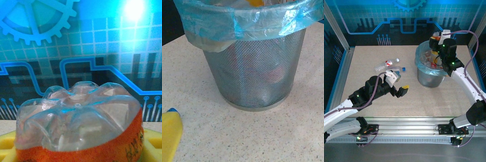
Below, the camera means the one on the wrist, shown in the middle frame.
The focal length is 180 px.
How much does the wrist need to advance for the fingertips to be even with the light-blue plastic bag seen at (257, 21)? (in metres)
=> 0.163
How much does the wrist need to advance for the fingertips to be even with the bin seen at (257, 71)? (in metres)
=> 0.216
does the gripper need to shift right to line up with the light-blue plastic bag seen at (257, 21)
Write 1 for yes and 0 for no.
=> 0
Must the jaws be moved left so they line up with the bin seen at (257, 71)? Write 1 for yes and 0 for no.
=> 1
